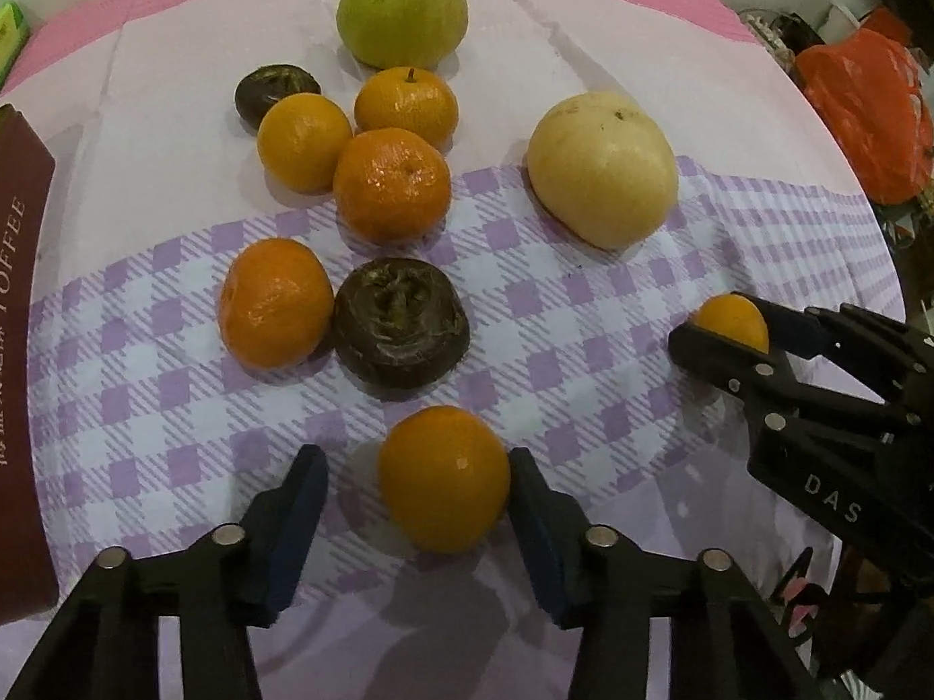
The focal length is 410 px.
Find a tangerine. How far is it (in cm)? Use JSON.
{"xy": [444, 476], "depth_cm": 9.6}
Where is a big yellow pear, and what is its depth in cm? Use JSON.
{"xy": [604, 169], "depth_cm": 12.4}
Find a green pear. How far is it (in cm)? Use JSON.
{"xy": [403, 11], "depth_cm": 13.6}
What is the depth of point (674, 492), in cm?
13.2
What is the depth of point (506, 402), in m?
0.14
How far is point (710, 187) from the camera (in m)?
0.17
